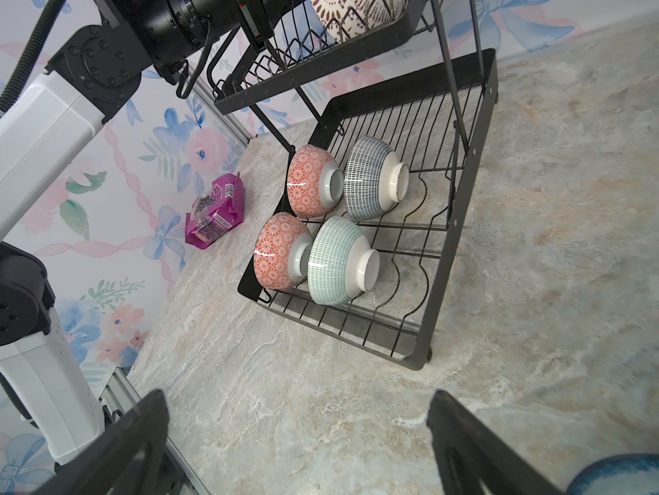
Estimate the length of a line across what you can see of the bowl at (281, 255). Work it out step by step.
Actual size ≈ 10.5 cm
Edges: (275, 289), (289, 213)
Apparent size = √((289 − 275)² + (289 − 213)²) = 77 px
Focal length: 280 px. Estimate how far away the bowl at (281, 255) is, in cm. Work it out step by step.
Distance from the camera = focal length × actual size / apparent size = 280 × 10.5 / 77 = 38.2 cm
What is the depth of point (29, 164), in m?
0.255
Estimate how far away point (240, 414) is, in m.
0.427
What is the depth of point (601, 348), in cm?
24.2
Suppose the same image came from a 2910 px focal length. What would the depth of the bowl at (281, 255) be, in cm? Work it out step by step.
Distance from the camera = focal length × actual size / apparent size = 2910 × 10.5 / 77 = 396.8 cm
